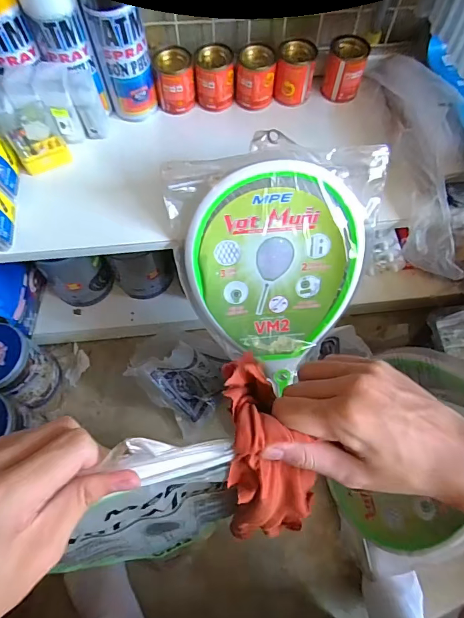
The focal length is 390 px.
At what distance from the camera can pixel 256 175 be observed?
0.459 metres

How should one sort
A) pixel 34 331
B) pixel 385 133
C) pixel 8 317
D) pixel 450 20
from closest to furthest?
pixel 450 20 → pixel 385 133 → pixel 8 317 → pixel 34 331

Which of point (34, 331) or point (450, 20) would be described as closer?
point (450, 20)

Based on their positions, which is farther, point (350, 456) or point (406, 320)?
point (406, 320)

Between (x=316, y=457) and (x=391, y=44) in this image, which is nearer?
(x=316, y=457)

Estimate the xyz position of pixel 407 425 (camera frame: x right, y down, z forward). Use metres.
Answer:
(0.107, 0.071, 0.239)

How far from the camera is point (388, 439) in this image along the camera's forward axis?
23.4cm

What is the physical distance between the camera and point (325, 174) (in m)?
0.460

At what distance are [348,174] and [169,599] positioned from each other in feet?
2.186

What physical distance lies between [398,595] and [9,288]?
0.771m

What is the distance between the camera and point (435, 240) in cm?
50.0

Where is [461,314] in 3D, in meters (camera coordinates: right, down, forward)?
(0.371, 0.009, 0.633)

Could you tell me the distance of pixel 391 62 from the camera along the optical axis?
0.586 m

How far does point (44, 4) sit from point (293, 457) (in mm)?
542

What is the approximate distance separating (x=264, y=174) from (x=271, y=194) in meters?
0.026

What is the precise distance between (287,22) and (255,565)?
833 millimetres

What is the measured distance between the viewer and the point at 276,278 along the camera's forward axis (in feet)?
1.721

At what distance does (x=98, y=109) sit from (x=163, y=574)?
2.275 ft

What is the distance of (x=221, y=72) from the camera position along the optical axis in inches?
21.24

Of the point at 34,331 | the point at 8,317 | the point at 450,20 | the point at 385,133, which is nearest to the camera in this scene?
the point at 450,20

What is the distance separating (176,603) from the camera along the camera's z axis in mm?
601

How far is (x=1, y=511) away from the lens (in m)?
0.175

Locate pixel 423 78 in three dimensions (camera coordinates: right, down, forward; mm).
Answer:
(269, -324, 549)
